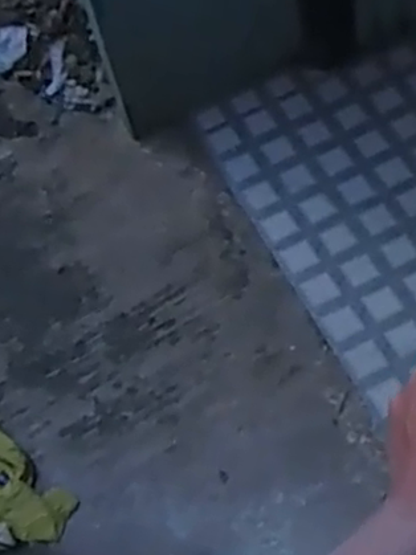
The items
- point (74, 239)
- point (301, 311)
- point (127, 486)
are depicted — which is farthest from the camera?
point (74, 239)

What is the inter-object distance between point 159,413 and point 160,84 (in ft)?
2.857

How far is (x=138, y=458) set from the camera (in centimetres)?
171.0

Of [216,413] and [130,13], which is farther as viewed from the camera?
[130,13]

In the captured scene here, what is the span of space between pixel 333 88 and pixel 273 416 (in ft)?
2.871

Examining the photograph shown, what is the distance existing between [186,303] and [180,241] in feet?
0.581

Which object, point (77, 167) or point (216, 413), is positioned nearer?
point (216, 413)

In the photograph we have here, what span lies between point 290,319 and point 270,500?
417 mm

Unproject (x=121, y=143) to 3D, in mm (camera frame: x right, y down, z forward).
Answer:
(-227, -342, 2252)

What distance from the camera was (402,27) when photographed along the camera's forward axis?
7.024 ft

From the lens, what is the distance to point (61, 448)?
1752 mm

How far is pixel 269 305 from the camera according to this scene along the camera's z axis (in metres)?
1.874

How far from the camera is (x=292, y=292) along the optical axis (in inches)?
73.80

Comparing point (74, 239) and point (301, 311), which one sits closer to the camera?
point (301, 311)

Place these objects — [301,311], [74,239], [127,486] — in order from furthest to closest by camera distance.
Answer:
[74,239] → [301,311] → [127,486]

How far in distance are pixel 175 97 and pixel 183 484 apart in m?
1.027

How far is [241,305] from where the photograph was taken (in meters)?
1.893

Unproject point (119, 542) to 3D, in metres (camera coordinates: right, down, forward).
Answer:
(-0.176, 0.527, 1.607)

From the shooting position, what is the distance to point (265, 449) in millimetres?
1691

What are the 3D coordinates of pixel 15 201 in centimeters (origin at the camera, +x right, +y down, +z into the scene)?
(-48.5, -18.5, 215.1)

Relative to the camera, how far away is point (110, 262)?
2.031 m

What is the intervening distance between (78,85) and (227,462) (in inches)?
49.68

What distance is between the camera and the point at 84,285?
2.012 m
